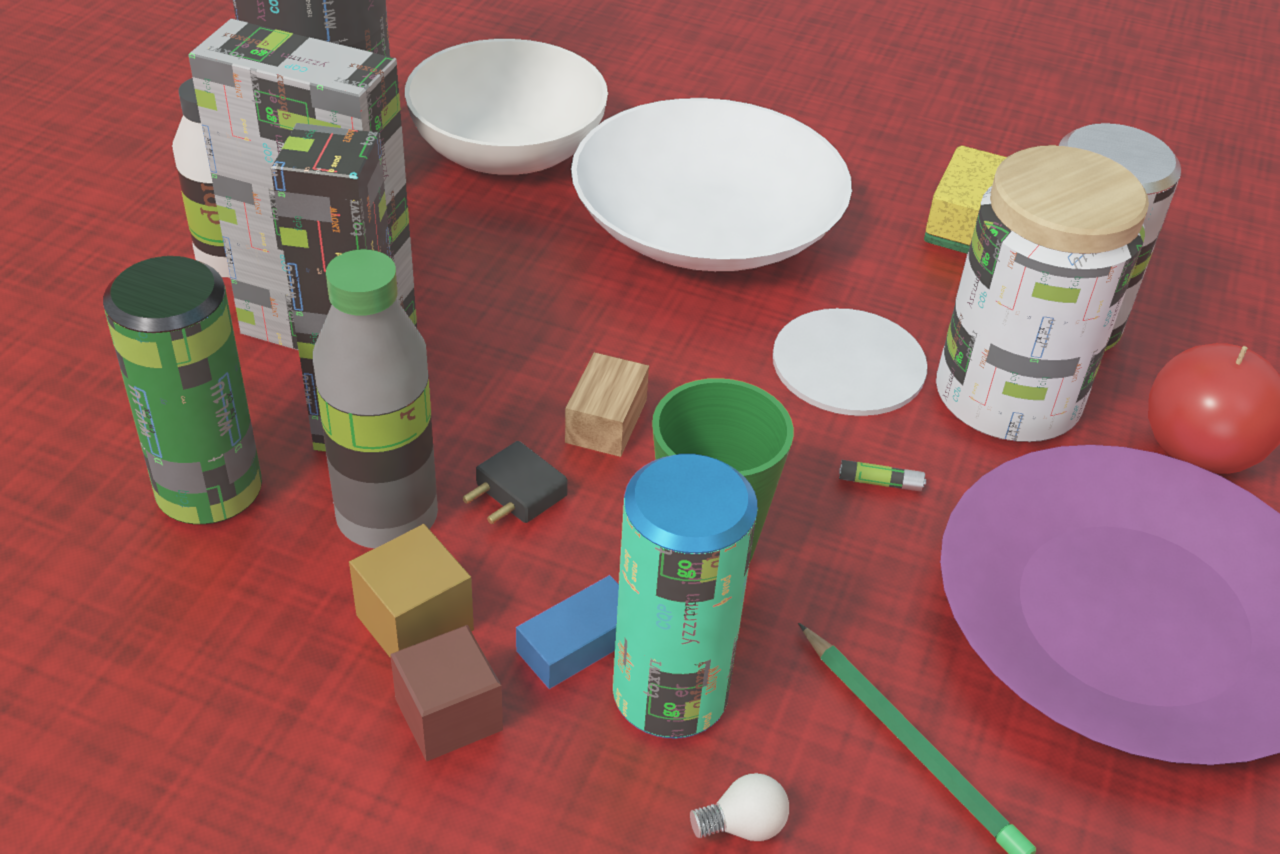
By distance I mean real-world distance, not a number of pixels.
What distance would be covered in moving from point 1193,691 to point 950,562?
0.410 ft

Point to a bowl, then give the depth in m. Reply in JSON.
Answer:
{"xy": [711, 183], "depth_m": 0.955}

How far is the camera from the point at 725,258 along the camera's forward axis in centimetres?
84.2

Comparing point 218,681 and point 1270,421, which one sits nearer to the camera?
point 218,681

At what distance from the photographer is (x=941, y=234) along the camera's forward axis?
917 mm

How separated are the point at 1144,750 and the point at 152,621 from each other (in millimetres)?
455

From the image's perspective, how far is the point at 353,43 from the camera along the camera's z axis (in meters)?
0.838

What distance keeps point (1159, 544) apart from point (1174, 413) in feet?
0.231

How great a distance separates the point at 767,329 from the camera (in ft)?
2.812

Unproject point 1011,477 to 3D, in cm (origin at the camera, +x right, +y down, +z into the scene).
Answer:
(19.2, 2.6, 75.1)

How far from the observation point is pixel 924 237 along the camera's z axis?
926 millimetres

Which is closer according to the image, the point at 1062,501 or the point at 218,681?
the point at 218,681

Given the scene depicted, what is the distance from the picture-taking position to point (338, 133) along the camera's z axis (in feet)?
2.181

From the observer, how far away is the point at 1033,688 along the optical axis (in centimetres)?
65.7

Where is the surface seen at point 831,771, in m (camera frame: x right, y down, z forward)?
(0.085, 0.152, 0.641)

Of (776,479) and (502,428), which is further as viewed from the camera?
(502,428)

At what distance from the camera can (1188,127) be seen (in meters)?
1.042

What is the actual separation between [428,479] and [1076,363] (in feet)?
1.112

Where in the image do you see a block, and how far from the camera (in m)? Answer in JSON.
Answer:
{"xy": [606, 404], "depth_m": 0.767}
